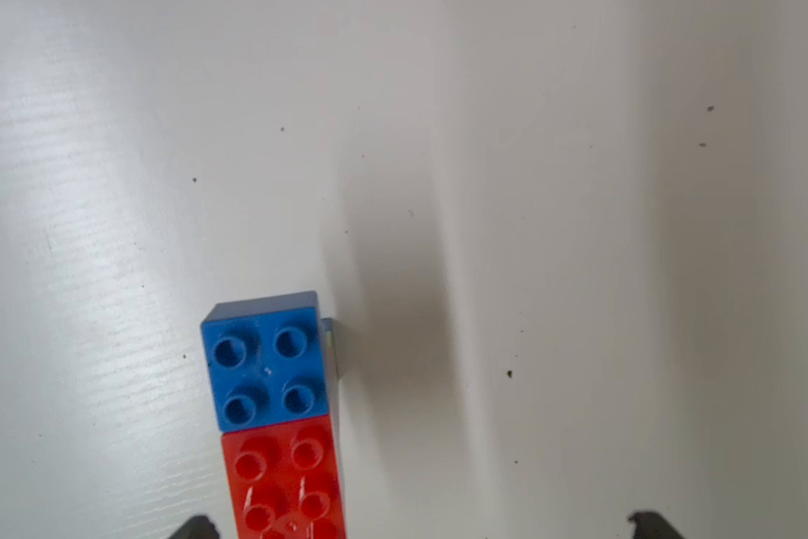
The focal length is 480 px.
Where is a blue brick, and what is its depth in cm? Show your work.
Position in the image: (262, 343)
Edges: (208, 369), (322, 354)
Size in the image = sqrt((322 - 208)**2 + (369 - 354)**2) = 115 px
True size ~ 3.0 cm
Depth = focal length * true size / size in the image = 480 * 3.0 / 115 = 12.5 cm
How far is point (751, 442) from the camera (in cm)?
30.4
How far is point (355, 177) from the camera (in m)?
0.223
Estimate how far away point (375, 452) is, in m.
0.255
